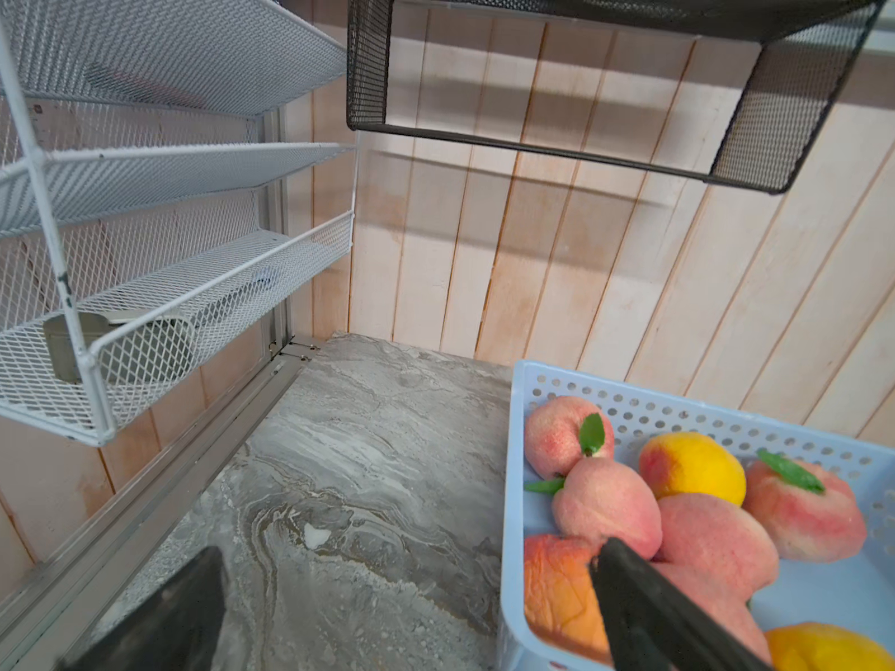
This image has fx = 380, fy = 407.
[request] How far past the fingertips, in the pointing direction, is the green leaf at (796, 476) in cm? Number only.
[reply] 15.3
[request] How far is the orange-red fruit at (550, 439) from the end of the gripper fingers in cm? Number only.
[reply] 24.7
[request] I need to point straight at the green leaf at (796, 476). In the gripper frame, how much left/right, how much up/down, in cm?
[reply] right: 29.8 / down: 12.9
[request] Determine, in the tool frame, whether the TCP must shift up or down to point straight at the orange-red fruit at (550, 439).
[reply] down
